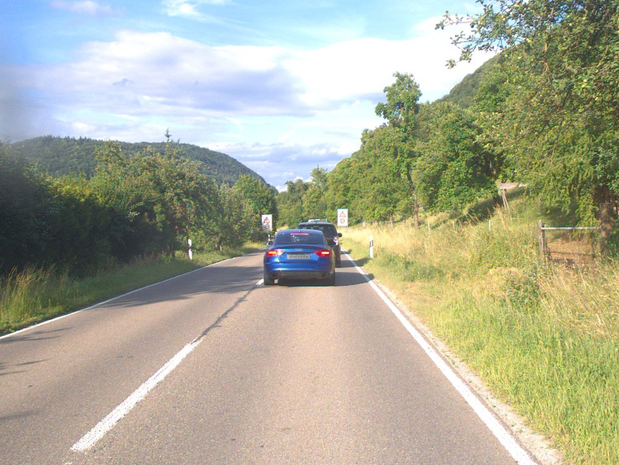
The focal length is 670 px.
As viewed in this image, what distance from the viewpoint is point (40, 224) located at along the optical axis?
20.0 m

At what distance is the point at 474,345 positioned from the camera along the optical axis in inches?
315

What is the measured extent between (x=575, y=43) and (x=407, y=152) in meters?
33.9

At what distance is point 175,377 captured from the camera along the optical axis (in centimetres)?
682

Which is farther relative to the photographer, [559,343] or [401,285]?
[401,285]

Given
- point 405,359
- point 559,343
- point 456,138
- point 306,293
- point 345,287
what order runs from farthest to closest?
point 456,138, point 345,287, point 306,293, point 405,359, point 559,343

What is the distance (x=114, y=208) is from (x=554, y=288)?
2371cm

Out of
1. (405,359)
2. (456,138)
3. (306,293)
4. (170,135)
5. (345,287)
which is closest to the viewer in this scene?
(405,359)

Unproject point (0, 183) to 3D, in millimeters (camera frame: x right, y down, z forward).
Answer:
(-8579, -1318, 19215)

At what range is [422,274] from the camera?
58.4ft

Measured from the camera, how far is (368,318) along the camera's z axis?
11197 millimetres

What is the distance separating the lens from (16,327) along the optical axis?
1075 centimetres

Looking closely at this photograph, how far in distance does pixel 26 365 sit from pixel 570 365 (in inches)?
229

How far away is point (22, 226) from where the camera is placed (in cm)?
1943

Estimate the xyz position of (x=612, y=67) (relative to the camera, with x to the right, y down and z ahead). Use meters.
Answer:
(3.26, -1.69, 7.05)

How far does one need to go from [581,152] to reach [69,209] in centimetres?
1823

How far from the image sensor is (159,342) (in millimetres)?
8910

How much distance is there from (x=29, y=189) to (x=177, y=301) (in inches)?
347

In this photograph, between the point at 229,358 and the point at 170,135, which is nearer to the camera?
the point at 229,358

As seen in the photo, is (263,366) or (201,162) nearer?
(263,366)

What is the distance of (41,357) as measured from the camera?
8.28 m

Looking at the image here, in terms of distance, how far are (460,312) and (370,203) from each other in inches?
1969

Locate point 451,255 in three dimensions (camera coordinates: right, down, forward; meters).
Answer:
(4.51, 0.69, 21.17)
